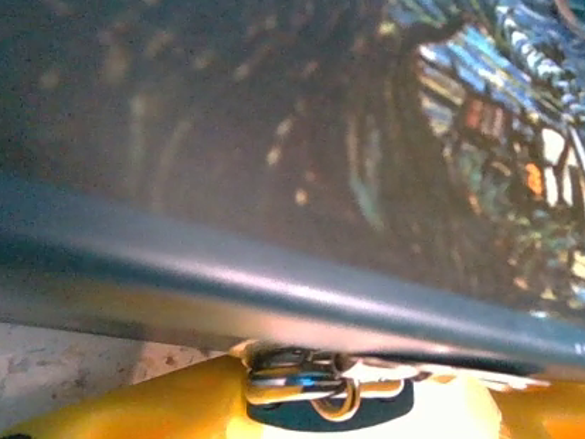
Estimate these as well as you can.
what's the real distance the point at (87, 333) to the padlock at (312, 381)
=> 3.9 cm.
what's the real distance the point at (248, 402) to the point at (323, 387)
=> 1.3 cm.
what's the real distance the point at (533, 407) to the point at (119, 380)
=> 6.5 cm.
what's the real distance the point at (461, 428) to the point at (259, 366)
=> 7.9 cm.
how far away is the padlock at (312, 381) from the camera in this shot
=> 7.9 cm.
